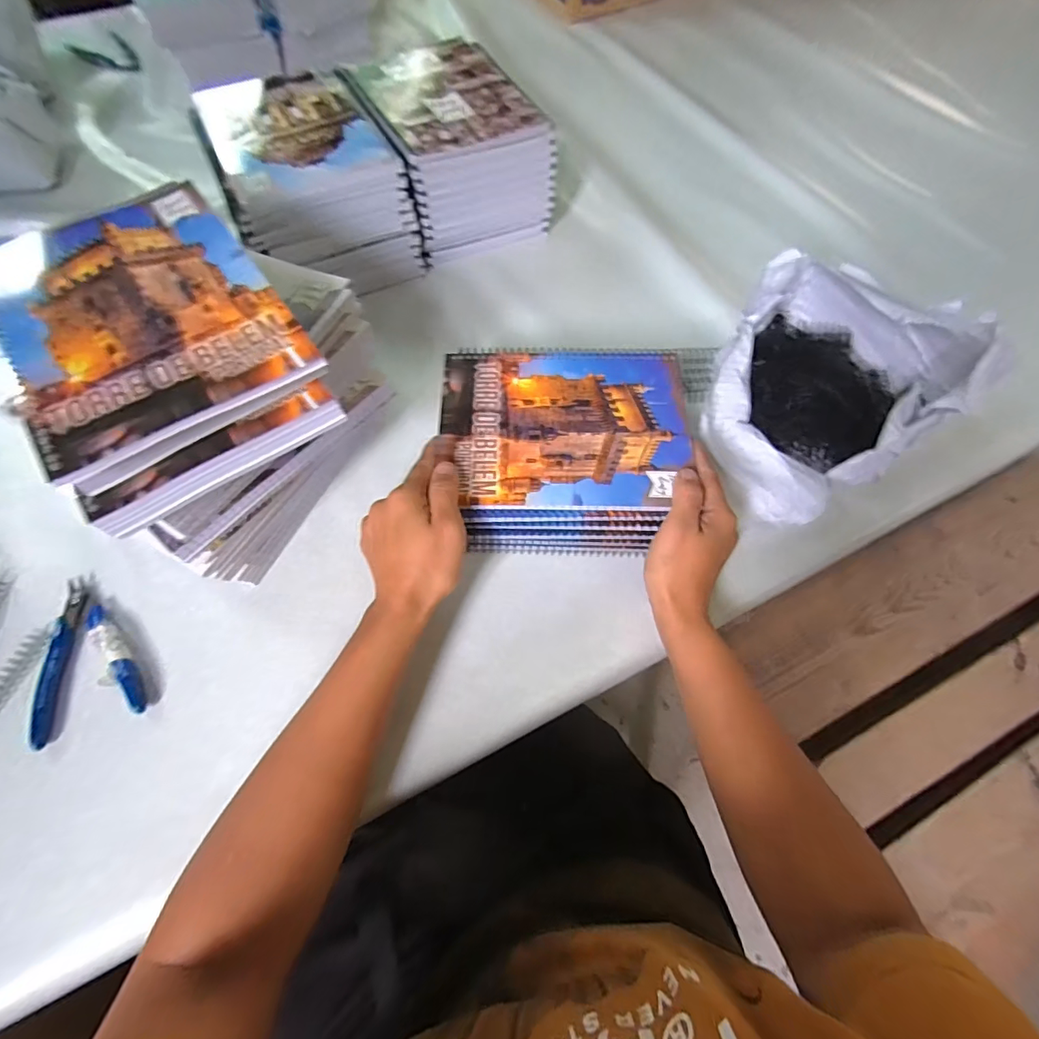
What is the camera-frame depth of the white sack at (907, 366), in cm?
41.8
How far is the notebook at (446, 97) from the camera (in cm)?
50.4
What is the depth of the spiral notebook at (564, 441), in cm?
38.3
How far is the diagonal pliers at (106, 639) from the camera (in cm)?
35.6
